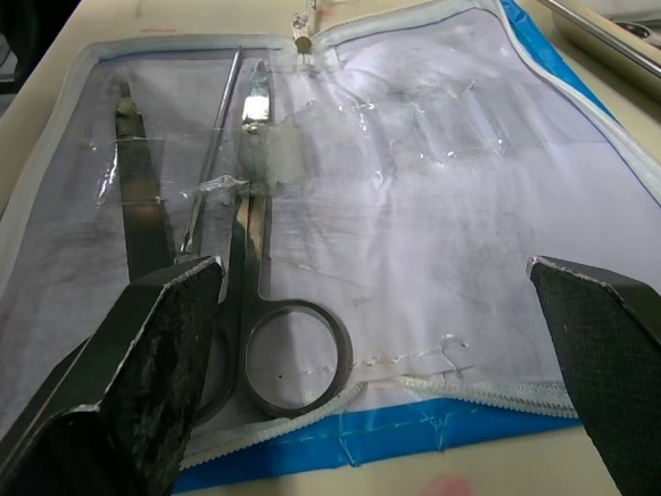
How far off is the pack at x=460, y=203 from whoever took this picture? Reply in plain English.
It's roughly 4.6 inches from the lens.
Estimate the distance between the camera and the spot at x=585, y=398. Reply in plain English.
It's about 3.1 inches away.
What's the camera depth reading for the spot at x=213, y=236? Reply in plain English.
Its depth is about 4.4 inches.
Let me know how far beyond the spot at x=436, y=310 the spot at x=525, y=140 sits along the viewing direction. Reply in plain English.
The spot at x=525, y=140 sits 1.4 inches further back.
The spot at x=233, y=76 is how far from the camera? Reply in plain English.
6.3 inches or so.
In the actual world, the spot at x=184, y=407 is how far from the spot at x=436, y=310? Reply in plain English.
Around 2.1 inches, point to point.
